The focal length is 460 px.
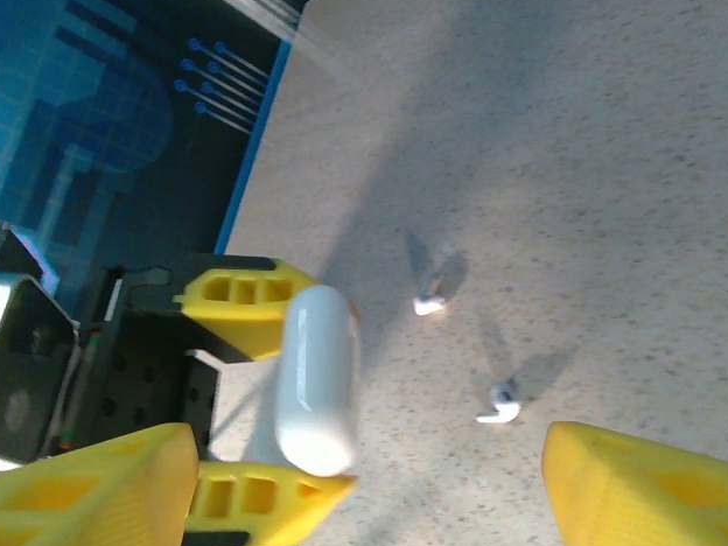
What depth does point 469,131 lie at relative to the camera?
0.388m

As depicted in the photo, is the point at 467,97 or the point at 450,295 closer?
the point at 450,295

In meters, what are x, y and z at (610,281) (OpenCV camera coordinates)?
(0.144, 0.005, 0.265)

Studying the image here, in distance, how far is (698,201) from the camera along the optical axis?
0.242 meters

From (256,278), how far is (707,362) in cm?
21.6

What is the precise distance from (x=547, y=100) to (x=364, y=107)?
24.5 centimetres

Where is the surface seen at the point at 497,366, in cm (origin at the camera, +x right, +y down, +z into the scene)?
(8.9, 6.3, 30.4)

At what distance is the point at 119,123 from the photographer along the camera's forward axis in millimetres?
684

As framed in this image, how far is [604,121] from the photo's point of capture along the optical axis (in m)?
0.296

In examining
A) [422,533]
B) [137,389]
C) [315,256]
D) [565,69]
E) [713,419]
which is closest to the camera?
[137,389]

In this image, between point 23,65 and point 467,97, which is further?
point 23,65

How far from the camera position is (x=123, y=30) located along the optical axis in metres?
0.677

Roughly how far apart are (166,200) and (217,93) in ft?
0.662

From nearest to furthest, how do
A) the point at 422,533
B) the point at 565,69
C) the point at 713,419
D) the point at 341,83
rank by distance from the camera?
1. the point at 713,419
2. the point at 422,533
3. the point at 565,69
4. the point at 341,83

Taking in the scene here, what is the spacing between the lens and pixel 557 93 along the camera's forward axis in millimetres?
331

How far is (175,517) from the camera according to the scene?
0.274 ft

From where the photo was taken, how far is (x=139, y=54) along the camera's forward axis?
0.692 m

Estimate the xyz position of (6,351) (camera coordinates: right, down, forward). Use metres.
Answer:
(-0.086, 0.019, 0.109)

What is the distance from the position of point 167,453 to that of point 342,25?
67.7cm

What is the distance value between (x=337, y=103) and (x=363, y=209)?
0.190 metres

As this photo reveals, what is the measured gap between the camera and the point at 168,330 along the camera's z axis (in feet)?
0.580

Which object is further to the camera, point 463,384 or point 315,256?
point 315,256

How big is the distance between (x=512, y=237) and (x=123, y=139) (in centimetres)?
62.0
